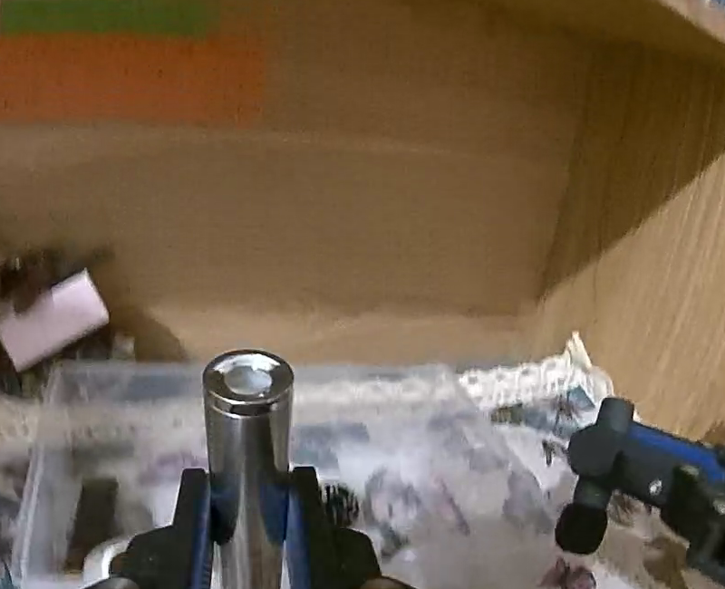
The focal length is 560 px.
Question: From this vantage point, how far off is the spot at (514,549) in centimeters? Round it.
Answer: 33 cm.

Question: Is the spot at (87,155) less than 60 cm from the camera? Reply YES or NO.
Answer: YES.

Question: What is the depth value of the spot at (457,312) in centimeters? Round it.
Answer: 55 cm.

